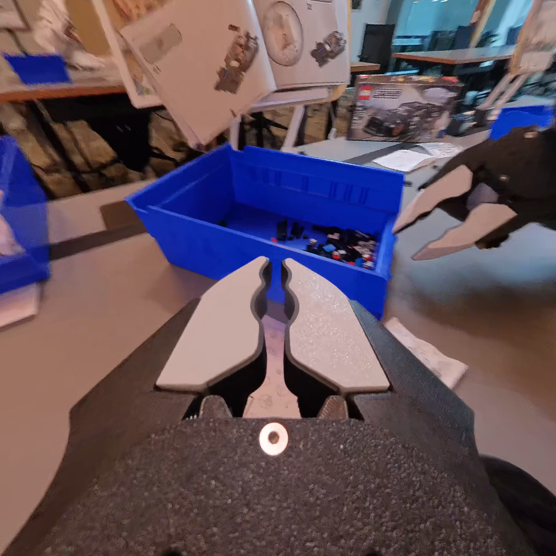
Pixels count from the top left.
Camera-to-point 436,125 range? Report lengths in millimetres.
673 mm
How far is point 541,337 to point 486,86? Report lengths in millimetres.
4967 mm
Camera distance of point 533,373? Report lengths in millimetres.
235 mm
